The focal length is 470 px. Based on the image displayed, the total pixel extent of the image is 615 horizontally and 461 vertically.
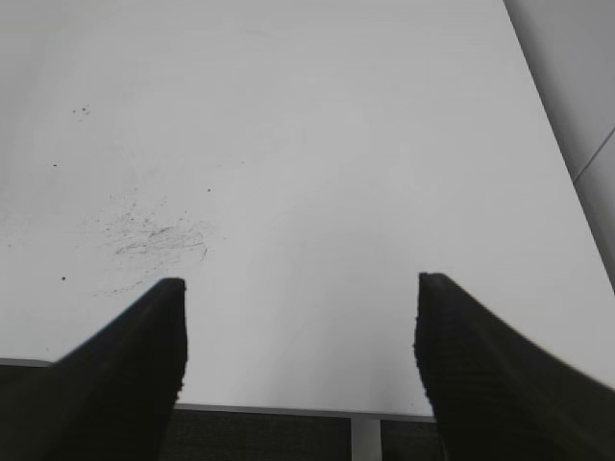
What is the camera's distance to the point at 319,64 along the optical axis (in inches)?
21.68

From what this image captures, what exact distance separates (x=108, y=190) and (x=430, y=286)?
0.39m

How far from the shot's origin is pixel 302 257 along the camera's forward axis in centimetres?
39.9

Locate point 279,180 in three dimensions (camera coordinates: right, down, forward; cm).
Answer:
(-2.9, -3.1, 44.7)

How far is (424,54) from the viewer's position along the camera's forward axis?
0.57m

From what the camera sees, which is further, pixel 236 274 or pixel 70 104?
pixel 70 104

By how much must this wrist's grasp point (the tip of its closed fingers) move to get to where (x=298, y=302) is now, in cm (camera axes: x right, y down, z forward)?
(-0.8, 4.6, 25.4)

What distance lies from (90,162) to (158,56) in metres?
0.17

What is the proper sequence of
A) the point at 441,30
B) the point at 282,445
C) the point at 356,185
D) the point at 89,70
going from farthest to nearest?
1. the point at 282,445
2. the point at 441,30
3. the point at 89,70
4. the point at 356,185

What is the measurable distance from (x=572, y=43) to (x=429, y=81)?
5.88 inches

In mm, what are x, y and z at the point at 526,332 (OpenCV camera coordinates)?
(167, 93, 367)

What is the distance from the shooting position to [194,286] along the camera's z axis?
380mm

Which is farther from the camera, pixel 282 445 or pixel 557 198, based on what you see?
pixel 282 445

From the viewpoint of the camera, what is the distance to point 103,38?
0.56 m

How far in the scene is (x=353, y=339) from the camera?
0.36 metres

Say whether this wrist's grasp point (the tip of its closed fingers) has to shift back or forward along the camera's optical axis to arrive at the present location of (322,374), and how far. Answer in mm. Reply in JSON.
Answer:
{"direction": "forward", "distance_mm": 222}

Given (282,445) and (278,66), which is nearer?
(278,66)

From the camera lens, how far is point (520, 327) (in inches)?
14.57

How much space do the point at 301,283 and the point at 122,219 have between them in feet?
0.55

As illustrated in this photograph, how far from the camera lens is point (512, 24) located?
65.4 centimetres

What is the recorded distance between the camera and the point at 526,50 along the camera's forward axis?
60.9cm

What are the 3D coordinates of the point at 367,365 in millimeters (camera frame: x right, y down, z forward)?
(42, 113, 348)

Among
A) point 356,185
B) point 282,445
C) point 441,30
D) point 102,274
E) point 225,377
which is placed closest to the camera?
point 225,377

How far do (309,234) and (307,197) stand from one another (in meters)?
0.04

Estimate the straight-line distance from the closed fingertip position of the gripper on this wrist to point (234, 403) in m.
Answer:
0.24

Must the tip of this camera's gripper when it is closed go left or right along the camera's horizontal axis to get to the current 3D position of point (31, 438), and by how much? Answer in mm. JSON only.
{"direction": "left", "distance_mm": 34}

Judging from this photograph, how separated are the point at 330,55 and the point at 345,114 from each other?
102 millimetres
